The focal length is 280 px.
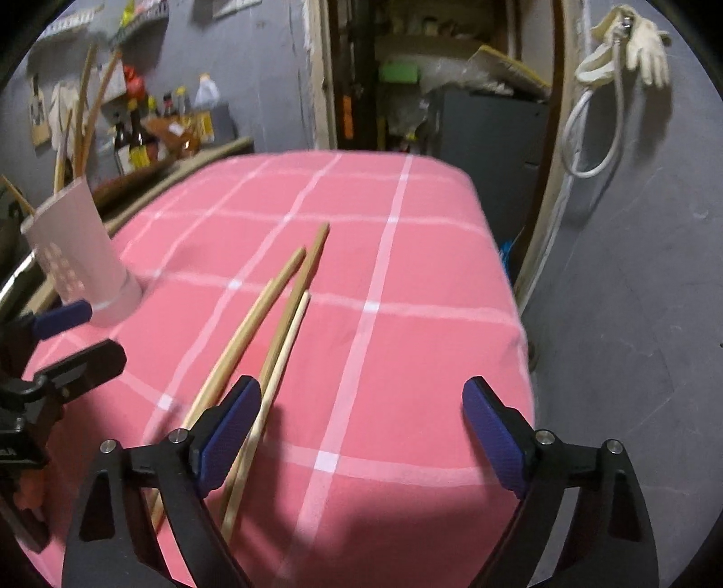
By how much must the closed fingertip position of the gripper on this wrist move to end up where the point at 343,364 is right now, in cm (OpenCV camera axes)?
(-1.0, -0.2, 2.1)

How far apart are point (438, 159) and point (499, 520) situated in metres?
1.176

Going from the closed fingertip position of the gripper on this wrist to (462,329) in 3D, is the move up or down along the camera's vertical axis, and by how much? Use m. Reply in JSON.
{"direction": "up", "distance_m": 0.019}

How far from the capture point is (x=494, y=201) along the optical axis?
1035 mm

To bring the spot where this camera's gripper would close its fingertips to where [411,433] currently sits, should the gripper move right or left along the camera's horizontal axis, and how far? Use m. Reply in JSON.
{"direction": "right", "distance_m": 0.024}

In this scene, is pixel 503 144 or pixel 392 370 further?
pixel 503 144

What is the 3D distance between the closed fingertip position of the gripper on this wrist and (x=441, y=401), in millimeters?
42

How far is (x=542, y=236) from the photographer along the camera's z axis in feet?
2.428

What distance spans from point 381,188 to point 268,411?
0.255 meters

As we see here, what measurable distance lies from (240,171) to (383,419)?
405 millimetres

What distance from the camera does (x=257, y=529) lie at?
84 mm

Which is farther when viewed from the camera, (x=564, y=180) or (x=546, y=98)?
(x=546, y=98)

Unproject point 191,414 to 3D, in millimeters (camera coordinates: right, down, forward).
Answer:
(-92, 62, 124)

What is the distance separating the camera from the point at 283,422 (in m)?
0.125

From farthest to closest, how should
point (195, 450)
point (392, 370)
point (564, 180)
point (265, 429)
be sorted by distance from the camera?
point (564, 180) → point (392, 370) → point (265, 429) → point (195, 450)

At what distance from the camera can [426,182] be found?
30.2 centimetres

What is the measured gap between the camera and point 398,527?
86mm

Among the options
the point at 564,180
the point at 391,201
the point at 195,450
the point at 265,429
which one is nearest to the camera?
the point at 195,450

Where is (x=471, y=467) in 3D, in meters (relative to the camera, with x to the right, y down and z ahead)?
(0.051, 0.074, 0.102)

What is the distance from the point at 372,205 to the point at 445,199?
8.0 centimetres

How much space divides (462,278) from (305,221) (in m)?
0.154

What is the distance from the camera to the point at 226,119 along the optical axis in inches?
24.50

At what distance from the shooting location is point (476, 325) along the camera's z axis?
16.4 centimetres

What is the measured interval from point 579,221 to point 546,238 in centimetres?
13.3

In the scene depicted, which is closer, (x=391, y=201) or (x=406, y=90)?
(x=391, y=201)

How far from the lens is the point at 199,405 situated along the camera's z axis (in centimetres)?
12.8

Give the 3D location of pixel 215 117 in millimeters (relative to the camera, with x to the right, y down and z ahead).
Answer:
(-413, -532, 589)
